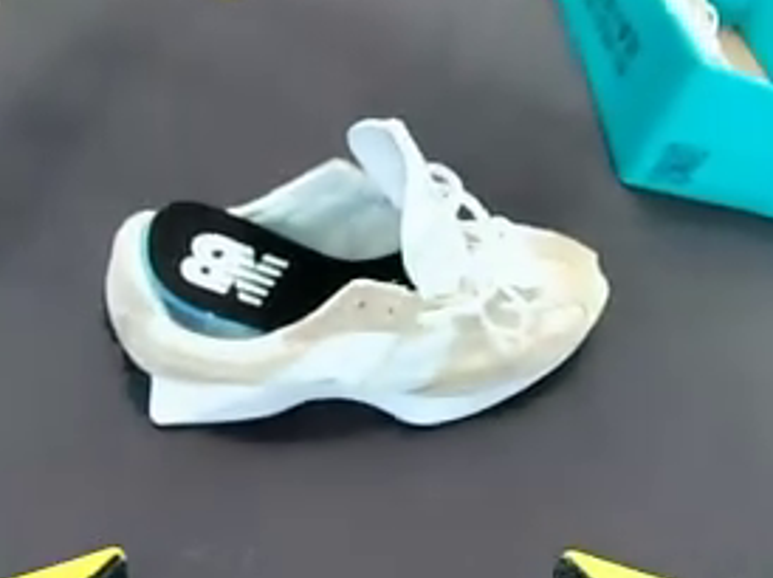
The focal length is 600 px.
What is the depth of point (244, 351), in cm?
27.0
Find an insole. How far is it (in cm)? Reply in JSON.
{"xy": [241, 260], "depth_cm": 28.2}
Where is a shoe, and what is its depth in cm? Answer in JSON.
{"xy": [362, 317], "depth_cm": 26.0}
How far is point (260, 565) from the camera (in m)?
0.31
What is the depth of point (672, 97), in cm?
35.8
